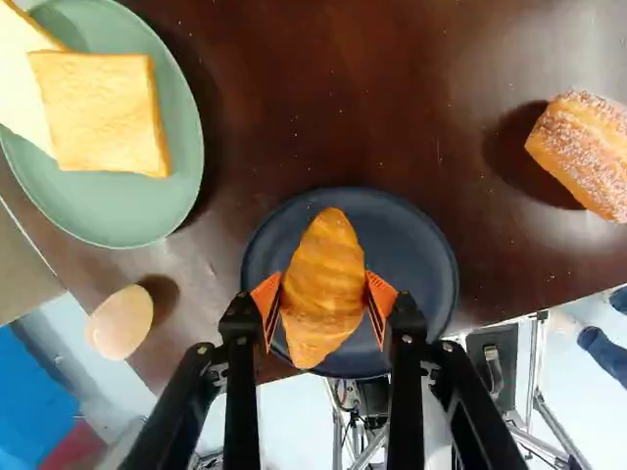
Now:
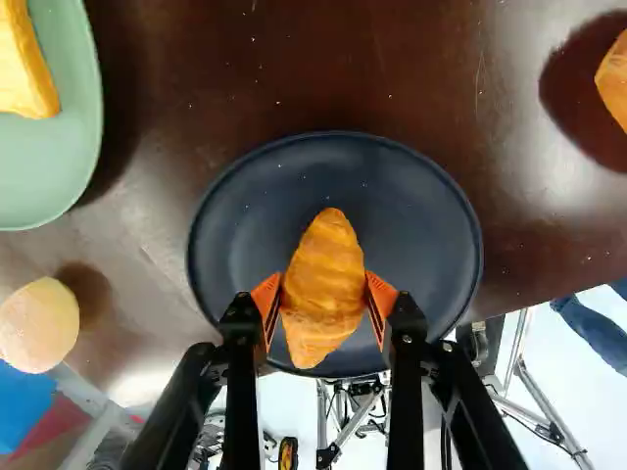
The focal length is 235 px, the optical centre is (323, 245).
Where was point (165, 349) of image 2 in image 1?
hidden
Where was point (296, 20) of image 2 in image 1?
[322, 124]
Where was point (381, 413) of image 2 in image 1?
hidden
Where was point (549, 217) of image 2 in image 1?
[509, 244]
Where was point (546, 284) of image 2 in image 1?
[520, 298]
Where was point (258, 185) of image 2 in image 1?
[295, 222]
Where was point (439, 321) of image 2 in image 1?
[430, 327]
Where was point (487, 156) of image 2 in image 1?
[453, 201]
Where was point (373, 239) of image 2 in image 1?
[374, 259]
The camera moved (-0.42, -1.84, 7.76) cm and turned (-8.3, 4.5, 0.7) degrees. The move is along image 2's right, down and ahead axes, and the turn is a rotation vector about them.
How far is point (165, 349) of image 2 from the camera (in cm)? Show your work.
In image 1: hidden, so can't triangulate
Estimated depth ≈ 27.7 cm
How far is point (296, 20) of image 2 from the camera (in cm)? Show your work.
In image 1: (322, 124)
Lens distortion: too large to triangulate
Estimated depth ≈ 14.1 cm
